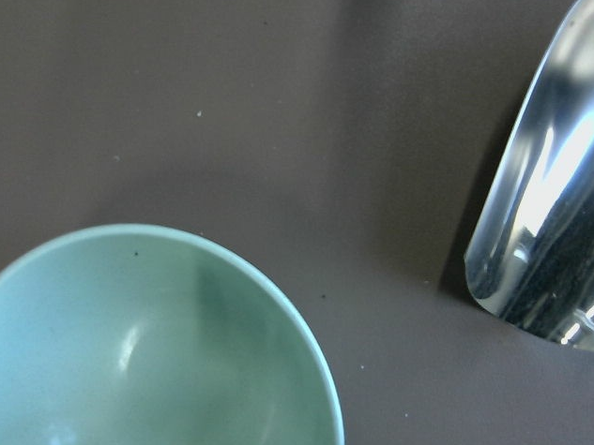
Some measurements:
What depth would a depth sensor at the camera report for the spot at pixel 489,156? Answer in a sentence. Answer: Looking through the camera, the spot at pixel 489,156 is about 0.180 m away.
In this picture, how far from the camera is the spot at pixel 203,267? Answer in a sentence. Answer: Along the camera's viewing axis, the spot at pixel 203,267 is 0.158 m out.
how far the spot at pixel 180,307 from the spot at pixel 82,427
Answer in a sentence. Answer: As the crow flies, the spot at pixel 180,307 to the spot at pixel 82,427 is 0.066 m.
